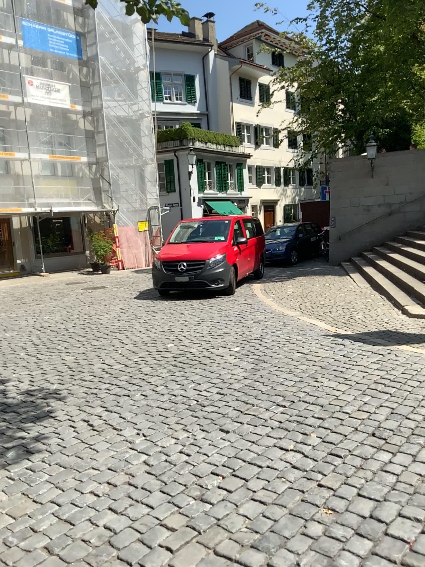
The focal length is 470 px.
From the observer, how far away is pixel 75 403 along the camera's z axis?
162 inches

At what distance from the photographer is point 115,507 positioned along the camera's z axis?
2.59 m

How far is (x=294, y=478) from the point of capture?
2787mm

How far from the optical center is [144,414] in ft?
12.7

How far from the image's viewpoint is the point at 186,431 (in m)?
3.50

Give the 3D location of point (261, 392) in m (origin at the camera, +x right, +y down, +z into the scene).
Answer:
(0.43, 0.99, 4.19)

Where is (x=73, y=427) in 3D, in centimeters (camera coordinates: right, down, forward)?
(-111, 115, 368)

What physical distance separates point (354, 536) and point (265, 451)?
98cm

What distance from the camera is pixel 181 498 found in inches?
103

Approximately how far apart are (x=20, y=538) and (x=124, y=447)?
1013mm

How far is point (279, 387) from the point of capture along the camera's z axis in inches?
168

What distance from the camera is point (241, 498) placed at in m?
2.60

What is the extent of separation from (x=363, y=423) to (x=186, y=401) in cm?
149

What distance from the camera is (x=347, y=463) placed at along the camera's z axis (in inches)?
116

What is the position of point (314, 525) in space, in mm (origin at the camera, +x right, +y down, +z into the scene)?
(504, 1213, 2326)
